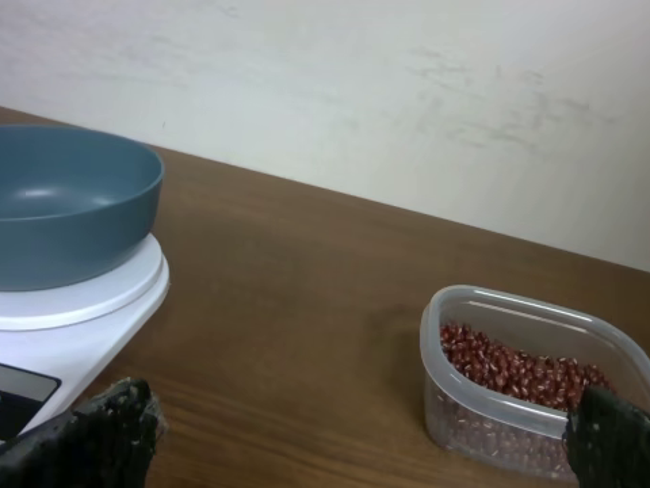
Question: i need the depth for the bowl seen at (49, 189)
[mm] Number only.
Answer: 369

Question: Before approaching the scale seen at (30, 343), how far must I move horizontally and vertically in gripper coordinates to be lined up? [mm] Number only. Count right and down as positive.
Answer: [-209, 97]

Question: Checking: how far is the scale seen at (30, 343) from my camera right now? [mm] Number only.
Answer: 268

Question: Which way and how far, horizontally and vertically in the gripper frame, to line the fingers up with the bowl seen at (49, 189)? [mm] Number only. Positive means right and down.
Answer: [-272, 41]

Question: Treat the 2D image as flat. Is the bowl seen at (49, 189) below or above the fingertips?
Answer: above

